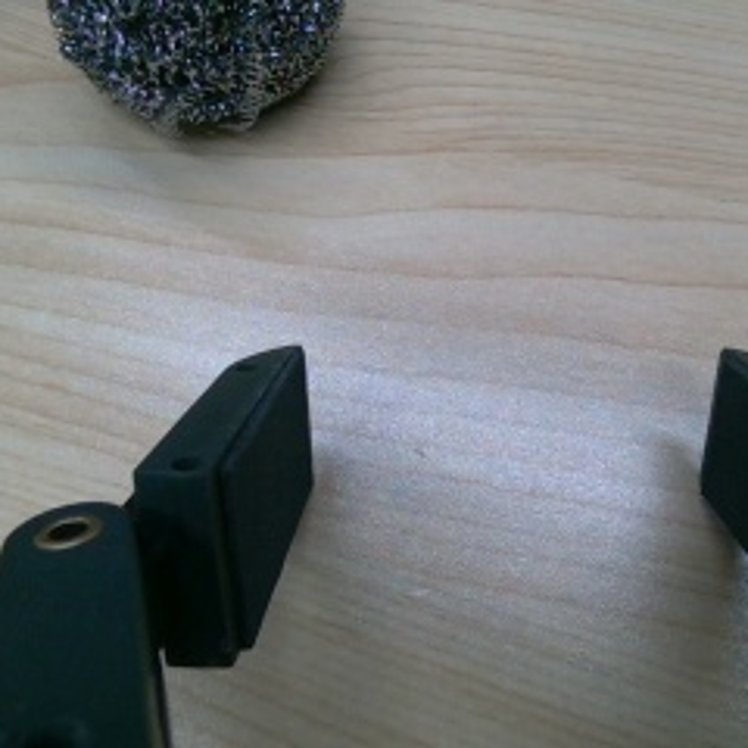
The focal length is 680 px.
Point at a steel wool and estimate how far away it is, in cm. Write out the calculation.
Pixel: (194, 57)
Opposite edges: (82, 68), (319, 68)
Apparent size = 319 − 82 = 237 px
True size ≈ 4.4 cm
Depth = focal length × true size ÷ apparent size = 680 × 4.4 ÷ 237 = 12.6 cm
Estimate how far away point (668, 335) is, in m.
0.122
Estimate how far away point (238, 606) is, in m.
0.069
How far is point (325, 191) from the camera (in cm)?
13.6
